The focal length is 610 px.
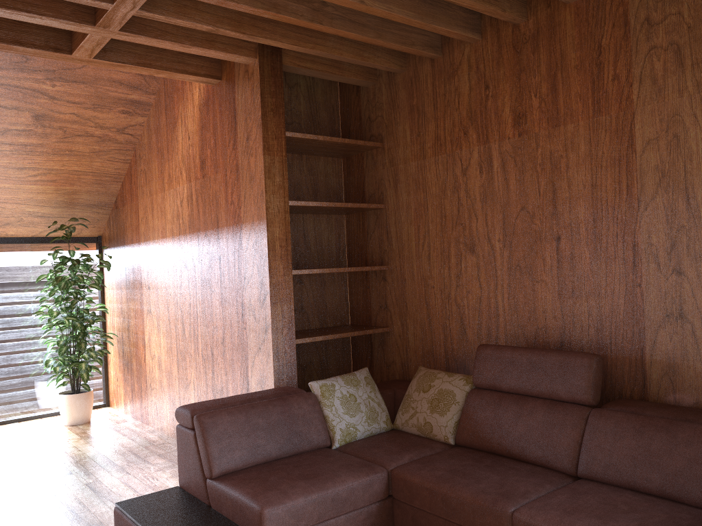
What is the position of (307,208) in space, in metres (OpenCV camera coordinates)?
(-0.31, -0.34, 3.53)

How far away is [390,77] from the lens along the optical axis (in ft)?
12.0

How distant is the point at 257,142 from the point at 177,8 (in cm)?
79

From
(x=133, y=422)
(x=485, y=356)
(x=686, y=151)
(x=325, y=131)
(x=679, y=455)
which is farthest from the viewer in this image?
(x=133, y=422)

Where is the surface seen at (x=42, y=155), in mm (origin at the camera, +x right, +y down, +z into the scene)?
(-2341, -818, 4462)

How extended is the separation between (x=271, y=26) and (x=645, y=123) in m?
1.78

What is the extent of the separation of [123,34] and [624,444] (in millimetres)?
2767

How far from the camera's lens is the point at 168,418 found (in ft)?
14.5

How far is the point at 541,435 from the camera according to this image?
8.18ft

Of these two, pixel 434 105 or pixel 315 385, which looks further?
pixel 434 105

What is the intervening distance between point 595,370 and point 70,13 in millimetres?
2702

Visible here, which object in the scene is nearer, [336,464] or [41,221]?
[336,464]

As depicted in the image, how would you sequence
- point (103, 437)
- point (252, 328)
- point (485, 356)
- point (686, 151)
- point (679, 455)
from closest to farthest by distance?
point (679, 455)
point (686, 151)
point (485, 356)
point (252, 328)
point (103, 437)

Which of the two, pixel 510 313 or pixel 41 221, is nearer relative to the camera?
pixel 510 313

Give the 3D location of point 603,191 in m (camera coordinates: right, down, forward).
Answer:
(1.05, -0.32, 2.62)

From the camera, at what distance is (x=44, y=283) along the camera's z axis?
5270 millimetres

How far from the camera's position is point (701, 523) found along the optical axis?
6.15 feet

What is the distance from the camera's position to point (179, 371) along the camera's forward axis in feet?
13.9

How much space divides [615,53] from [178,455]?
8.58 feet

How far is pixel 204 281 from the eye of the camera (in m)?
3.85

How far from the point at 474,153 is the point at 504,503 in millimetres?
1768

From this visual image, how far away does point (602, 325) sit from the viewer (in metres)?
2.65

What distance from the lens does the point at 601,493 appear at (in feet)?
7.04
